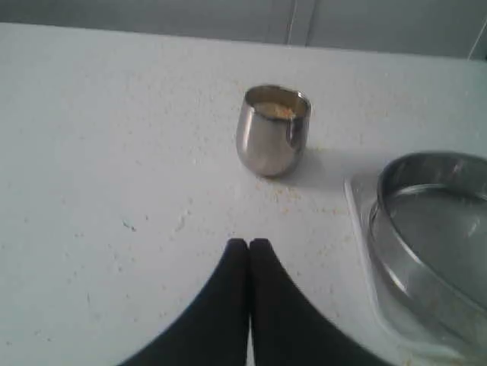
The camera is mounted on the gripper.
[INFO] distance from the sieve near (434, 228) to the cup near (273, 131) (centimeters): 17
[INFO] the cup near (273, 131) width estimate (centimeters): 7
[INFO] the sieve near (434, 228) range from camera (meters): 0.35
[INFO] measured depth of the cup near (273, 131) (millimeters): 352
